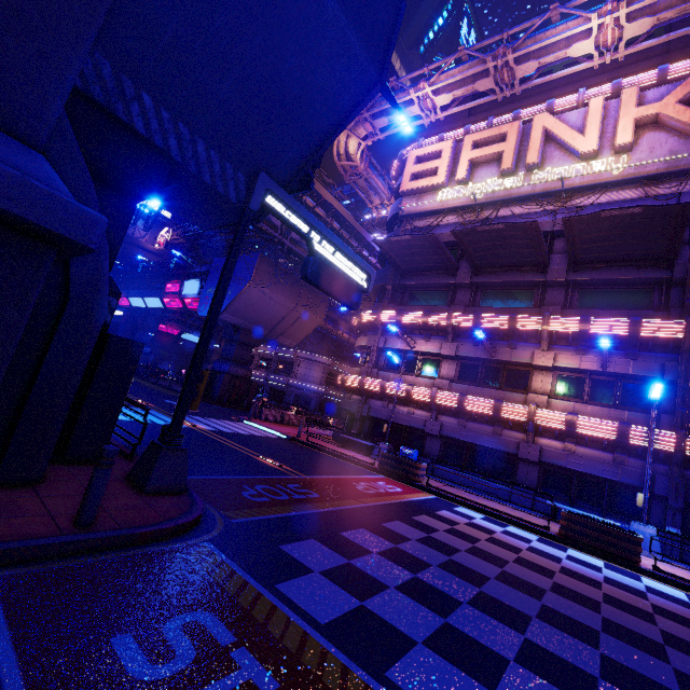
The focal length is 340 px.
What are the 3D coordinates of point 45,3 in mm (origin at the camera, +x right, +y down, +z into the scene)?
(-3581, -4084, 4129)

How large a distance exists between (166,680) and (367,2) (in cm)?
1239

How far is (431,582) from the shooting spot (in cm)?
625

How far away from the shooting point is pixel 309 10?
732 centimetres

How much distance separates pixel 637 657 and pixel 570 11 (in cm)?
2633

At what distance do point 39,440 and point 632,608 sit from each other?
39.9 feet

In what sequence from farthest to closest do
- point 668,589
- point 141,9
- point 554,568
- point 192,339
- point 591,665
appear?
point 192,339 > point 668,589 > point 554,568 > point 141,9 > point 591,665

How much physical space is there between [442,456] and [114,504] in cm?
1737

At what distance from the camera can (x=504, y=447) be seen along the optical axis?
17.5 metres

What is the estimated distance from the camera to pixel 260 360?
194 ft

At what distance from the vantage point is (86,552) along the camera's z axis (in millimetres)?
4465

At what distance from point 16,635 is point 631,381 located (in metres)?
20.5

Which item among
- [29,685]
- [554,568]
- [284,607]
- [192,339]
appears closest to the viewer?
[29,685]

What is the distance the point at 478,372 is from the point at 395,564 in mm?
15286

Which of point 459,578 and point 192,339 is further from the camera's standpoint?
point 192,339

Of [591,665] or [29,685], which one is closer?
[29,685]

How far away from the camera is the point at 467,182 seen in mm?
22016

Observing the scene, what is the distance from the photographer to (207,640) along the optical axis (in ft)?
11.6

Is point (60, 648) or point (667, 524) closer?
point (60, 648)

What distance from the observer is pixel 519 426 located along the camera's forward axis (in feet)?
57.6

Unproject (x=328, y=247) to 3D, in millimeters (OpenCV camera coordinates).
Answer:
(-491, -2868, 10141)

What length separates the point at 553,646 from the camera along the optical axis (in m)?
5.17

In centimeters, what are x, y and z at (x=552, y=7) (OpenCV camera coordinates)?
(1110, -1808, 1845)
